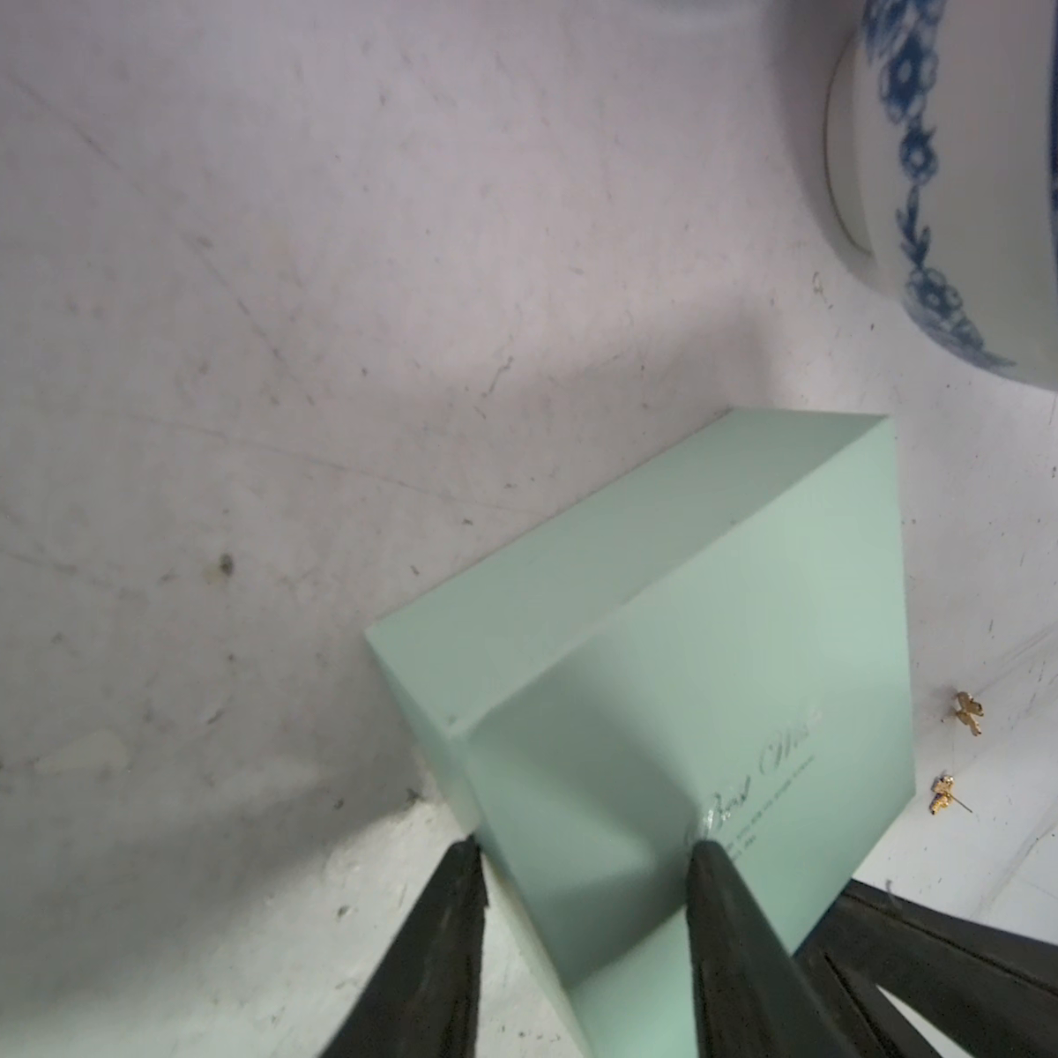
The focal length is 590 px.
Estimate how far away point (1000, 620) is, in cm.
25.2
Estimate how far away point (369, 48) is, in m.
0.076
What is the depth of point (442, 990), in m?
0.070
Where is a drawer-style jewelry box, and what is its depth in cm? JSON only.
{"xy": [703, 641], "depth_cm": 8.7}
